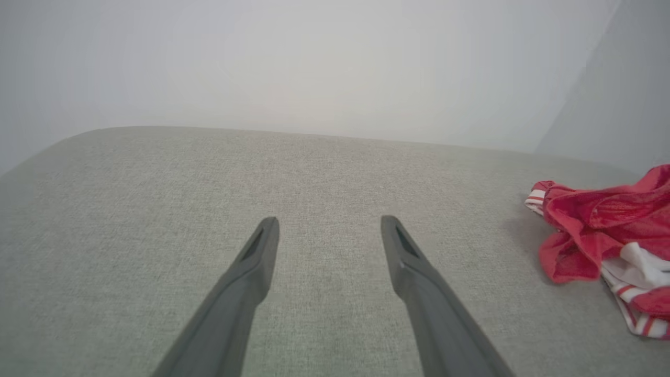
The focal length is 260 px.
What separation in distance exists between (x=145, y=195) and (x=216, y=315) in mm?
242

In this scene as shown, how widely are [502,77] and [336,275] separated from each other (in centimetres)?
63.0

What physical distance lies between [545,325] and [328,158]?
0.27m

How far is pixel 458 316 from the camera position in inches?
2.44

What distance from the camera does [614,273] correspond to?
0.699 feet

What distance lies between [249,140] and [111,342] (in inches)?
11.09

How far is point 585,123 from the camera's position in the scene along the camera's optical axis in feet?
2.14

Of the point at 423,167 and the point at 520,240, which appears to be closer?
the point at 520,240

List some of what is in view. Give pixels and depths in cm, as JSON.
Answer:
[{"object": "garment", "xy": [602, 225], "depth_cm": 21.1}]

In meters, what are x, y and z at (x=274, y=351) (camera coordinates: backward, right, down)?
(-0.151, -0.036, 0.090)

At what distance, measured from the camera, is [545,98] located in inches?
23.81

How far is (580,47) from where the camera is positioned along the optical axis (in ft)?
1.77

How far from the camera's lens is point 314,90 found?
551 mm

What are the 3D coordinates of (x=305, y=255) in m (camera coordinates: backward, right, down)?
(-0.204, -0.024, 0.044)

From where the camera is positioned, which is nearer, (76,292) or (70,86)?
(76,292)

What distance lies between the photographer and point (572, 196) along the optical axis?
214 mm

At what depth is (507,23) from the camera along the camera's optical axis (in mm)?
501

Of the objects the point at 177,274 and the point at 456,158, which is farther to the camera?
the point at 456,158
